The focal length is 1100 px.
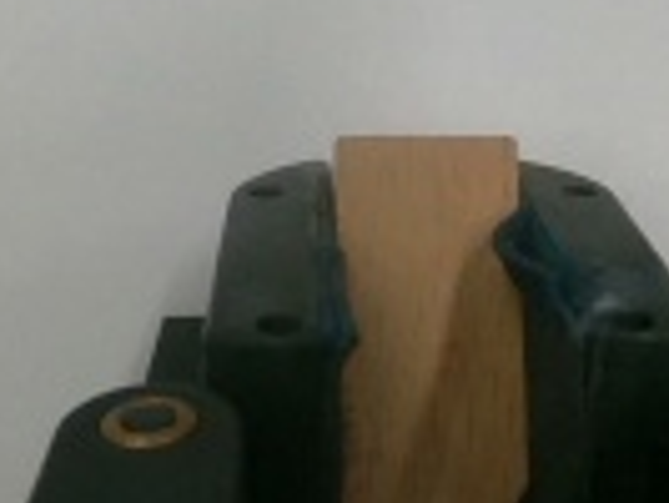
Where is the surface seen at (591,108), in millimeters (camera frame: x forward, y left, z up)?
(115, -27, 15)

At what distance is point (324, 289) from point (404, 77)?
36 millimetres

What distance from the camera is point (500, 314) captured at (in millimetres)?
98

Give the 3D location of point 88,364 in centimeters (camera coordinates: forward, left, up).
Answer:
(10.8, 2.4, -1.1)

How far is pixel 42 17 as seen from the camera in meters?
0.12

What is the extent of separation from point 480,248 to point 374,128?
0.065ft

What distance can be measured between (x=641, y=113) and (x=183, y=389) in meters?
0.06

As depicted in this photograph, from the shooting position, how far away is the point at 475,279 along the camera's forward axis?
99mm

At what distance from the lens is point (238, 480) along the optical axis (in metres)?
0.07

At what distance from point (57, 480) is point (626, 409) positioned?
1.64 inches

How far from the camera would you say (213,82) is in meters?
0.12

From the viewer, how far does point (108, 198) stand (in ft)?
0.37

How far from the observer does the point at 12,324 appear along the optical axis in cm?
10.9

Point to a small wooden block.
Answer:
[430,354]

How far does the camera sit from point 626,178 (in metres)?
0.11
